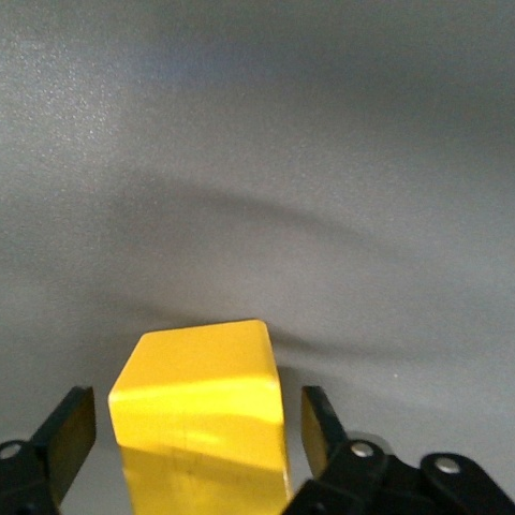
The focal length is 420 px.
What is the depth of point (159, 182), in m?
0.153
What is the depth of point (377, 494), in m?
0.094
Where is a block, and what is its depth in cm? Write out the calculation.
Pixel: (195, 401)
Edge pixels: (115, 433), (282, 415)
Size in the image = sqrt((282 - 115)^2 + (433 - 415)^2) = 168 px
True size ≈ 4.7 cm
Distance from the camera = focal length * true size / size in the image = 420 * 4.7 / 168 = 11.8 cm
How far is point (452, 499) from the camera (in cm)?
8.9
